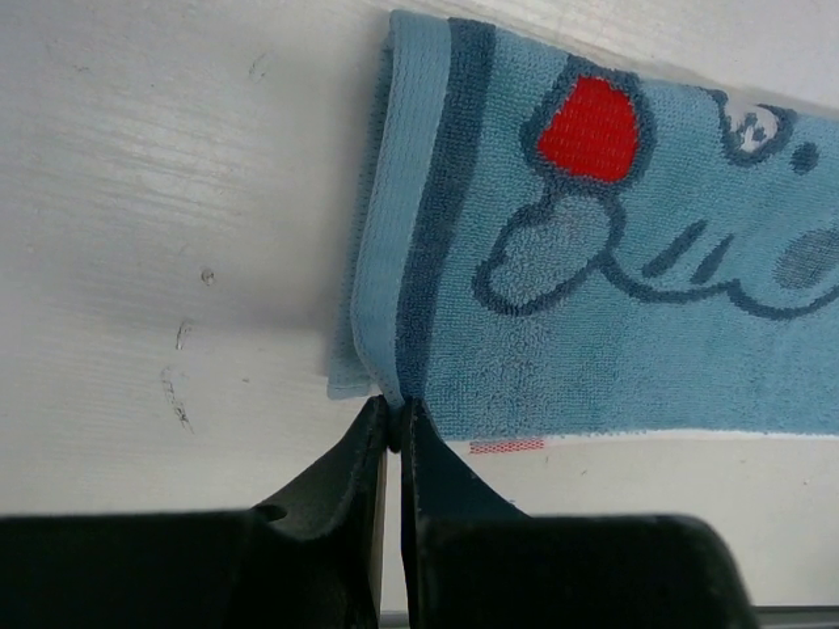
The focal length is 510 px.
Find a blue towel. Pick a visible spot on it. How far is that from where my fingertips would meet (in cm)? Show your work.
Where the fingertips would meet: at (399, 403), depth ≈ 14.8 cm
Blue towel: at (595, 249), depth ≈ 16.3 cm
Forward = object depth − fingertip depth = 16.3 − 14.8 = 1.5 cm
Right of the fingertips ≈ 6.2 cm
Down from the fingertips ≈ -4.7 cm
Total distance = √(forward² + right² + down²) = √(1.5² + 6.2² + (-4.7)²) = 7.9 cm
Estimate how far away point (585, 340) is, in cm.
17.9
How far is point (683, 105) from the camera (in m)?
0.148
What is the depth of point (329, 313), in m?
0.169
